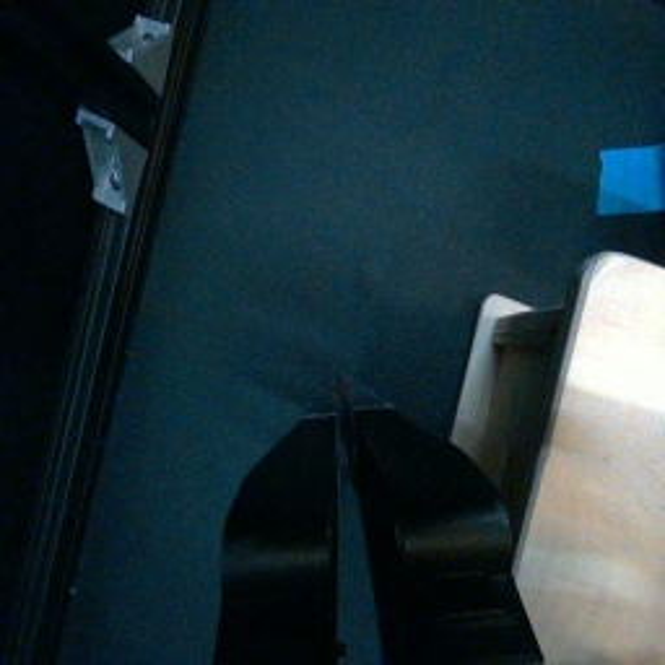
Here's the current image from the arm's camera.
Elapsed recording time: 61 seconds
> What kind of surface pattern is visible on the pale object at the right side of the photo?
Faint wood grain
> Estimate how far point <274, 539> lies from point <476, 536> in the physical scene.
about 36mm
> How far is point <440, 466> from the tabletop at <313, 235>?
about 148mm
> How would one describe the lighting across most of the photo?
Most of the scene is dimly lit, with a brighter area at the right.
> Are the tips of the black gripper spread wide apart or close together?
The tips of the gripper are close together.
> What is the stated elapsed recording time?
The stated elapsed recording time is 61 seconds.
